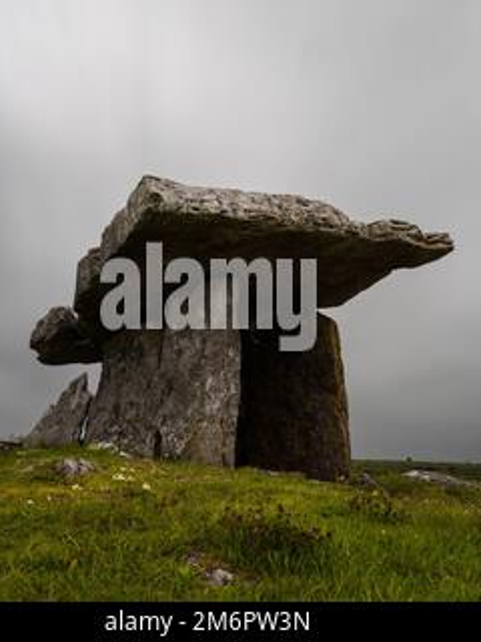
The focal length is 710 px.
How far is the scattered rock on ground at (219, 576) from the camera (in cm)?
680.5
